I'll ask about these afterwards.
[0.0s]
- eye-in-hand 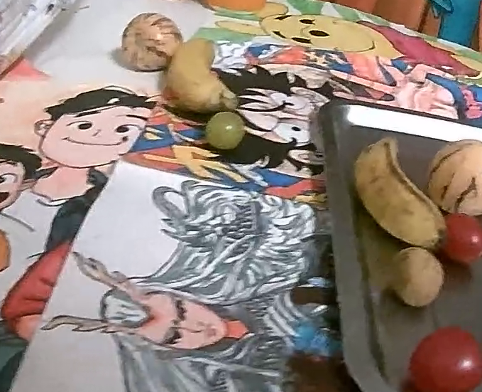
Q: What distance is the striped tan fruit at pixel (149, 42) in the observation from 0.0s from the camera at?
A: 43.5 centimetres.
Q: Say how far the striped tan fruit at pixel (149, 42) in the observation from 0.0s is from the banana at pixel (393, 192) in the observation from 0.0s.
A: 25.4 centimetres.
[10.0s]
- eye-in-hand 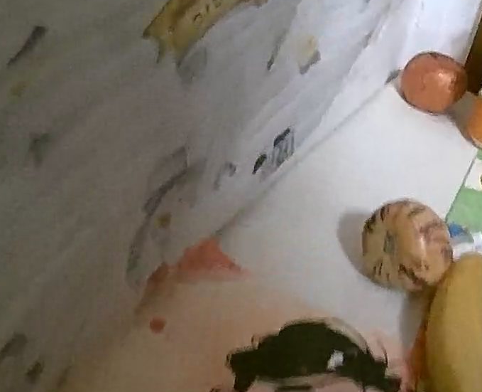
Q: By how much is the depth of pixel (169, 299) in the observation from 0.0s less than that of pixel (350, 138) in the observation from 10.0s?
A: 19.7 centimetres.
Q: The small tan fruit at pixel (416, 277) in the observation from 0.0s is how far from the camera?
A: 24.1 centimetres.
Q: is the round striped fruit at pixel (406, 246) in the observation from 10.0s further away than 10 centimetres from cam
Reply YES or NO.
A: YES.
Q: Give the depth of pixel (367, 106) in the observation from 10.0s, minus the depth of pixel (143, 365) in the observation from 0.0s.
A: 28.7 centimetres.
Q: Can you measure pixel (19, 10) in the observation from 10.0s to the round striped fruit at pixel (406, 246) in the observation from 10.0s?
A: 22.8 centimetres.
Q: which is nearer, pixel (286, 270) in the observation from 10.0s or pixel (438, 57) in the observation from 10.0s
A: Pixel (286, 270) in the observation from 10.0s.
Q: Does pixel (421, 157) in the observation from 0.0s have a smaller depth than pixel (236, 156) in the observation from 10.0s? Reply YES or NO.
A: NO.
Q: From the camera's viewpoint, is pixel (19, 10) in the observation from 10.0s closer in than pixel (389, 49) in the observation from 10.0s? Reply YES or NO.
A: YES.
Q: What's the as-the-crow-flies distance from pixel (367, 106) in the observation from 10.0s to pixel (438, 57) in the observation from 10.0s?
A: 9.6 centimetres.
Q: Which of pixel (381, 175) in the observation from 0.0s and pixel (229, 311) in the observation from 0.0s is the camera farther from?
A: Pixel (381, 175) in the observation from 0.0s.
